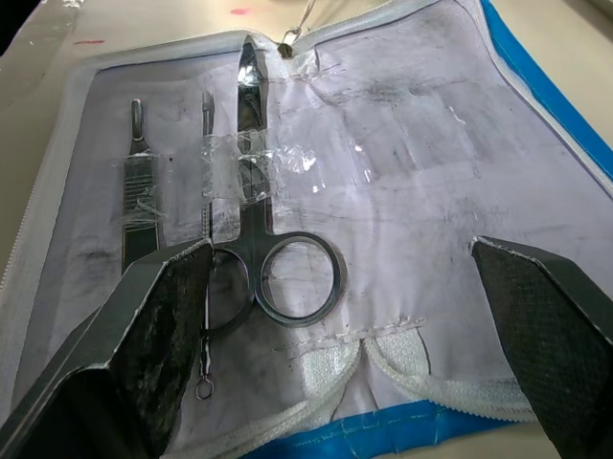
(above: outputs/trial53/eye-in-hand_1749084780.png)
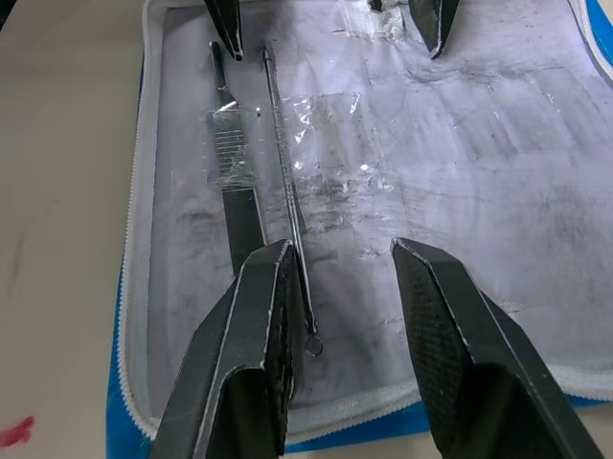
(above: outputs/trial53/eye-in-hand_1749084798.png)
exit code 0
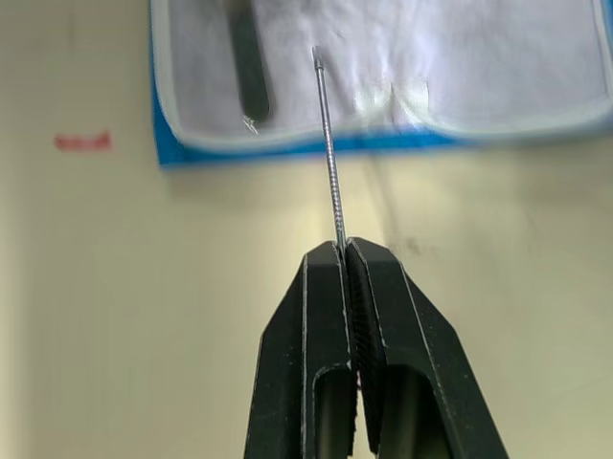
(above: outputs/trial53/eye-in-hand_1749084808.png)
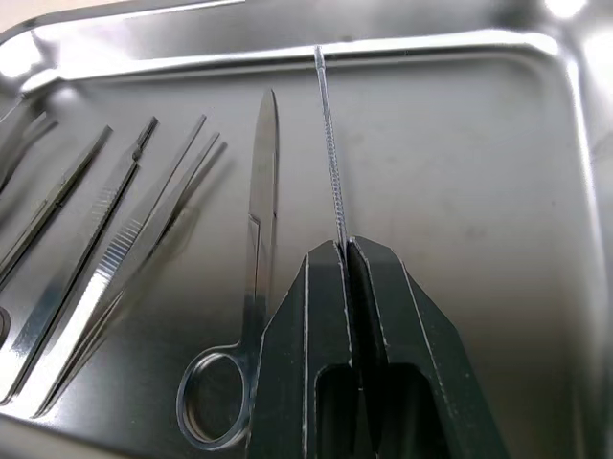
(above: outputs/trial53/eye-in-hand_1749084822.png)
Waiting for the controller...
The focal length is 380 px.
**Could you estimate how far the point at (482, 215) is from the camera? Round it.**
Close to 12 centimeters.

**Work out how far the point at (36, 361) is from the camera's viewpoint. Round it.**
Approximately 12 centimeters.

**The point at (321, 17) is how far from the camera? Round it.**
I'd estimate 16 centimeters.

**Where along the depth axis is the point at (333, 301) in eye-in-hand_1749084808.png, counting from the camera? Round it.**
Somewhere near 7 centimeters.

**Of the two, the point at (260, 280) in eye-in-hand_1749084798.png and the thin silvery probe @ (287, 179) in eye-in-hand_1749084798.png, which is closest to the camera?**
The closer one is the point at (260, 280) in eye-in-hand_1749084798.png.

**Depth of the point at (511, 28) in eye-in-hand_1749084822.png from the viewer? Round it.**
Approximately 14 centimeters.

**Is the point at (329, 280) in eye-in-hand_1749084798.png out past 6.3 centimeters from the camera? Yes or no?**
Yes.

